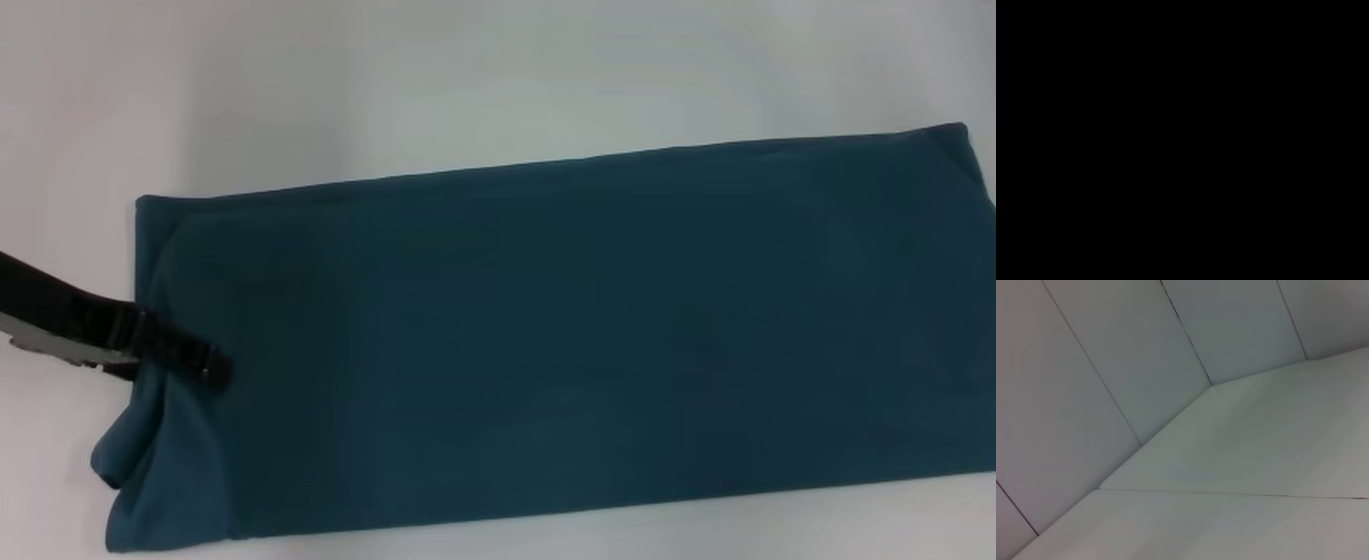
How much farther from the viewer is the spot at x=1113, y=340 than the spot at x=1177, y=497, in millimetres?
The range offset of the spot at x=1113, y=340 beyond the spot at x=1177, y=497 is 380 millimeters.
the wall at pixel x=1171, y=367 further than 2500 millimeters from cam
No.
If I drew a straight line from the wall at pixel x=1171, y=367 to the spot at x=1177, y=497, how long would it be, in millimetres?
The vector from the wall at pixel x=1171, y=367 to the spot at x=1177, y=497 has a length of 618 millimeters.
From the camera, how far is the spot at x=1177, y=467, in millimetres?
The z-distance from the camera to the spot at x=1177, y=467 is 814 millimeters.
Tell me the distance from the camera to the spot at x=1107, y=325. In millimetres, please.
From where the picture was taken, the spot at x=1107, y=325 is about 1052 millimeters away.
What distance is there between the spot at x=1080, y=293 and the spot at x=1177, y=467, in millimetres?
Measured in 3D, the distance from the spot at x=1080, y=293 to the spot at x=1177, y=467 is 573 millimeters.
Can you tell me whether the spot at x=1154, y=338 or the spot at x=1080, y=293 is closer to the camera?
Between the spot at x=1154, y=338 and the spot at x=1080, y=293, the lens is nearest to the spot at x=1080, y=293.
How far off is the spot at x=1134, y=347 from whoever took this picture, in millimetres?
Along the camera's viewing axis, the spot at x=1134, y=347 is 1113 millimeters out.
